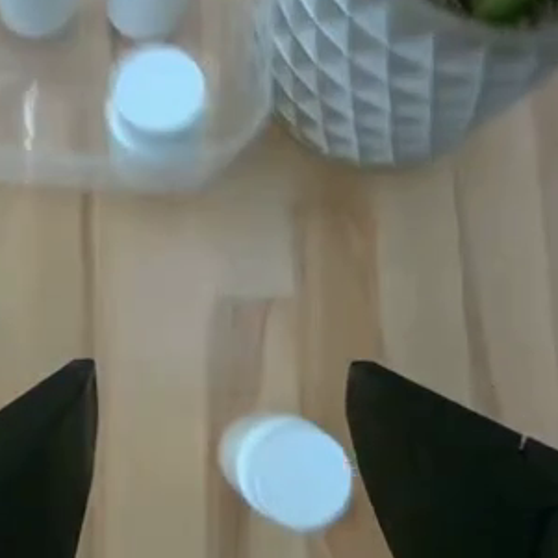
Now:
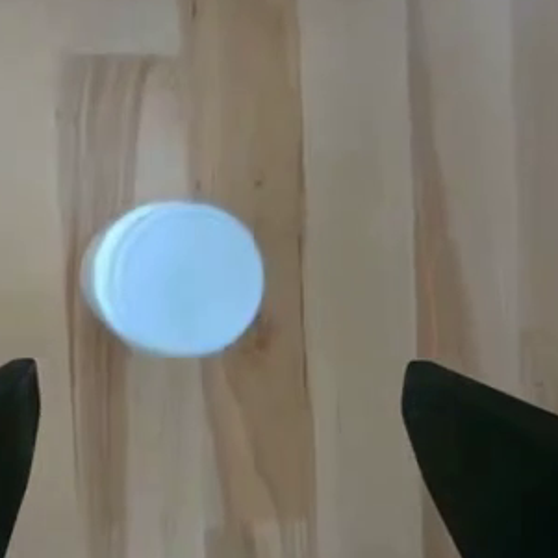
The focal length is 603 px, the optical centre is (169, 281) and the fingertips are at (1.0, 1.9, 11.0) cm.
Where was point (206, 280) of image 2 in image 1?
[310, 475]
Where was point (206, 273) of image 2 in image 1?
[310, 471]
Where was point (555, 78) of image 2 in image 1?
out of view
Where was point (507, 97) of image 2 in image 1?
[547, 326]
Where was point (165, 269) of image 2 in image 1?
[284, 467]
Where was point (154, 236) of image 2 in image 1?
[273, 442]
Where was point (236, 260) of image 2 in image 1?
[330, 464]
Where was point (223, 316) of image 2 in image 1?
[321, 496]
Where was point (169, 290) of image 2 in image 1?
[286, 480]
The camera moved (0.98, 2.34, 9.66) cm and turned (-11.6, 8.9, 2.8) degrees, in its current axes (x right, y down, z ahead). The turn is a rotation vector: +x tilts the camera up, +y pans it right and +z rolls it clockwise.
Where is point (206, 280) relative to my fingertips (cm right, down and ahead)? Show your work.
In image 1: (310, 475)
Lens distortion: small
Without the rotation = (310, 475) rotated by (11.6, -8.9, -2.8) degrees = (216, 339)
Parallax in y = 339 − 280 = 59 px
Pixels from centre = 339 − 281 = 58 px
Depth = (focal length × move down − pixels from centre × move ahead) ÷ parallax = (603 × 2.34 − 58 × 9.66) ÷ 59 = (1411.02 − 560.28) ÷ 59 = 850.74 ÷ 59 = 14.4 cm
Right of the camera = (x − centre x) × depth ÷ focal length = (206 − 169) × 14.4 ÷ 603 = 0.9 cm
Down from the camera = (y − centre y) × depth ÷ focal length = (280 − 281) × 14.4 ÷ 603 = 0.0 cm
Offset = (right, down, depth) − fingertips = (0.9, 0.0, 14.4) − (1.0, 1.9, 11.0) = (-0.1, -1.9, 3.4) cm
If I closed now, would that point be between the fingertips? no
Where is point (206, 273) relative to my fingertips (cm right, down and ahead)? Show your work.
In image 1: (310, 471)
Lens distortion: small
Without the rotation = (310, 471) rotated by (11.6, -8.9, -2.8) degrees = (216, 336)
Parallax in y = 336 − 273 = 63 px
Pixels from centre = 336 − 281 = 55 px
Depth = (focal length × move down − pixels from centre × move ahead) ÷ parallax = (603 × 2.34 − 55 × 9.66) ÷ 63 = (1411.02 − 531.3) ÷ 63 = 879.72 ÷ 63 = 14.0 cm
Right of the camera = (x − centre x) × depth ÷ focal length = (206 − 169) × 14.0 ÷ 603 = 0.9 cm
Down from the camera = (y − centre y) × depth ÷ focal length = (273 − 281) × 14.0 ÷ 603 = -0.2 cm
Offset = (right, down, depth) − fingertips = (0.9, -0.2, 14.0) − (1.0, 1.9, 11.0) = (-0.1, -2.1, 3.0) cm
If I closed now, would that point be between the fingertips? no
